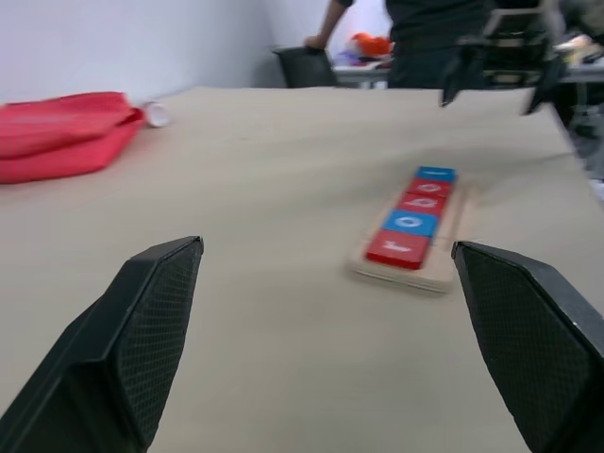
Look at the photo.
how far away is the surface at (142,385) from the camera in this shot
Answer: The distance from the camera to the surface at (142,385) is 6.5 cm.
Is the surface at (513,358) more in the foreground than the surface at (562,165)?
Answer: yep
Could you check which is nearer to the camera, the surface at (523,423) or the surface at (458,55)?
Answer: For the surface at (523,423) versus the surface at (458,55), closer to the camera is the surface at (523,423).
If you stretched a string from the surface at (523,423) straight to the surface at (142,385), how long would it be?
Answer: Between the surface at (523,423) and the surface at (142,385), the distance is 7.1 cm.
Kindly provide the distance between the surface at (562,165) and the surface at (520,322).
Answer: The distance from the surface at (562,165) to the surface at (520,322) is 31.8 cm.
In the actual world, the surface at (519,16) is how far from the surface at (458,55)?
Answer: The straight-line distance between the surface at (519,16) and the surface at (458,55) is 6.4 cm.
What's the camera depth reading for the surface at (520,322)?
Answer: The range from the camera to the surface at (520,322) is 7.2 cm.
